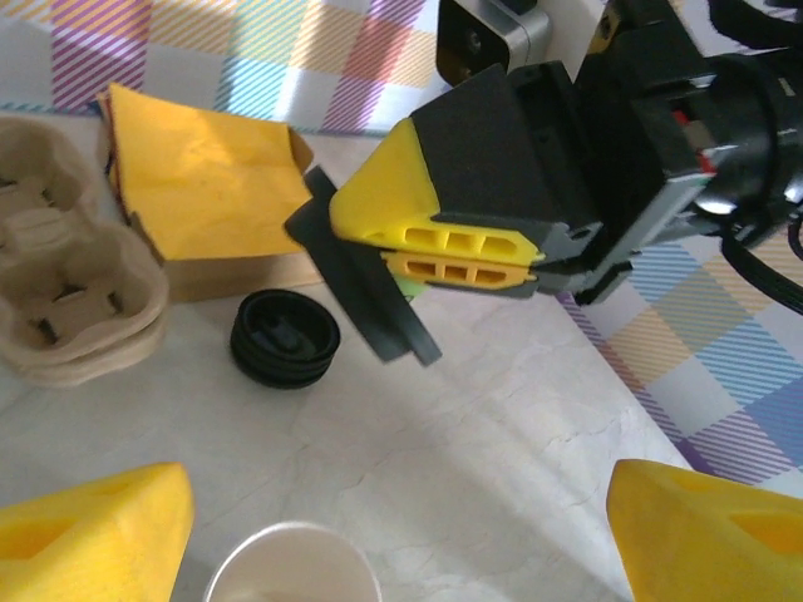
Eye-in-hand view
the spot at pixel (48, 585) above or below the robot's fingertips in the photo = below
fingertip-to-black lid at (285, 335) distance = 35.1 centimetres
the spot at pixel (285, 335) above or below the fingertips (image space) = above
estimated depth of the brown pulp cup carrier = 36.3 centimetres
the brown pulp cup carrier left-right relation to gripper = left
